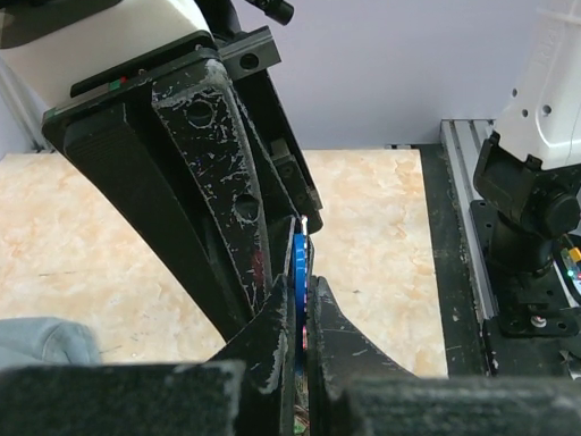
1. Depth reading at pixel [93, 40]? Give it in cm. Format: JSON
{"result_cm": 13.1}
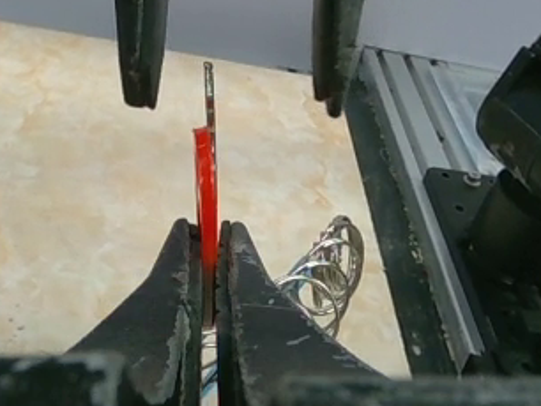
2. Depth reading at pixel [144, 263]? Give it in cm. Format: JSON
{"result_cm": 41.4}
